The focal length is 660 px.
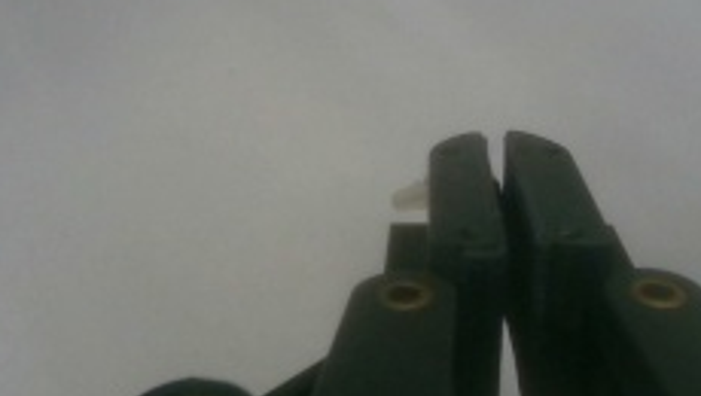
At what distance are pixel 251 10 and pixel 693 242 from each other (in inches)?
5.52

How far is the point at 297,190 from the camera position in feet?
0.58

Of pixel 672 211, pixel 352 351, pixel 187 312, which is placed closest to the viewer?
pixel 352 351

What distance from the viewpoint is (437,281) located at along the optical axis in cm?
7.2

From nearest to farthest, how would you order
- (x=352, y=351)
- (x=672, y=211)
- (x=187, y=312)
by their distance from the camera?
(x=352, y=351) → (x=672, y=211) → (x=187, y=312)

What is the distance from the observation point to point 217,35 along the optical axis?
20.2 cm

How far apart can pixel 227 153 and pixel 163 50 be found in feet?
0.14

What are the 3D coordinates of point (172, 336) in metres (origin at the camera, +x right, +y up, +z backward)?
(-0.042, -0.033, -0.171)

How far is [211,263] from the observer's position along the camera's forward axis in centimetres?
17.6

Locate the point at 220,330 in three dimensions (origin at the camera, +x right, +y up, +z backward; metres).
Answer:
(-0.031, -0.032, -0.169)

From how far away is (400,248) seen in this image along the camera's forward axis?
0.08m

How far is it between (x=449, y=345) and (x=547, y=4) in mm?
144

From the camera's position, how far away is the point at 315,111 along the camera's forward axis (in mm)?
185

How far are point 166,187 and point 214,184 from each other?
1.4cm

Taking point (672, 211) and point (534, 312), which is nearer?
point (534, 312)

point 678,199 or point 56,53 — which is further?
point 56,53

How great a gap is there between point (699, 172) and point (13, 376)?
0.17 metres

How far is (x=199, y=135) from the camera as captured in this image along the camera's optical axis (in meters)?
0.19

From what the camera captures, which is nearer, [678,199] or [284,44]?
[678,199]

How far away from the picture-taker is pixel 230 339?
0.17 meters

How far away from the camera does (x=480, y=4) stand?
0.18m

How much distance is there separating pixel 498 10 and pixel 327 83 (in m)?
0.05

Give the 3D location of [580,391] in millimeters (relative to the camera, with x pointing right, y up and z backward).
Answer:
(26, -22, -74)
